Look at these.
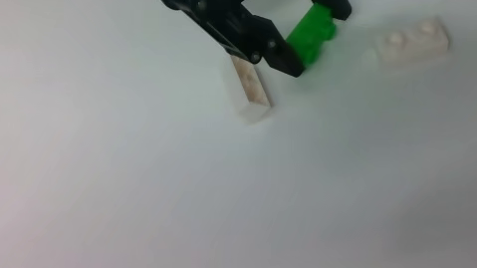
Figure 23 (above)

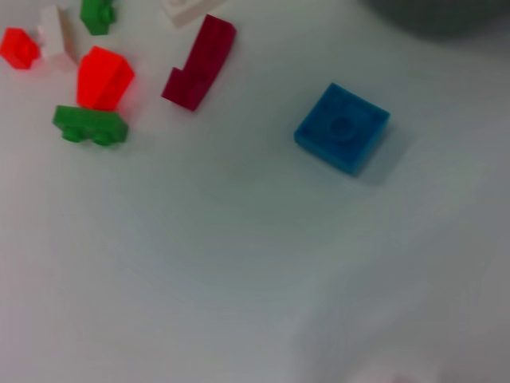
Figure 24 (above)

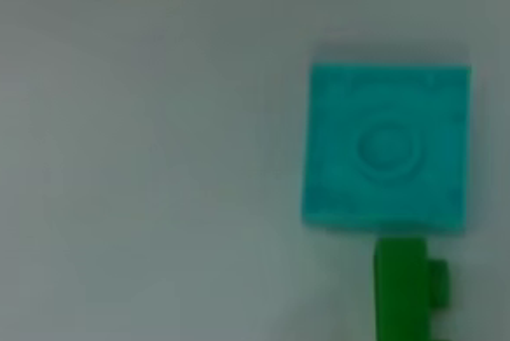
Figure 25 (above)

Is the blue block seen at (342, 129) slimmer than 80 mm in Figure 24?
Yes
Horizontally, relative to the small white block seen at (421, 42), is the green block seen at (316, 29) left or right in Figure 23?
Left
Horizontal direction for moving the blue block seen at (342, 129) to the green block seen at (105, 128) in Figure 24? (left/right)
Left
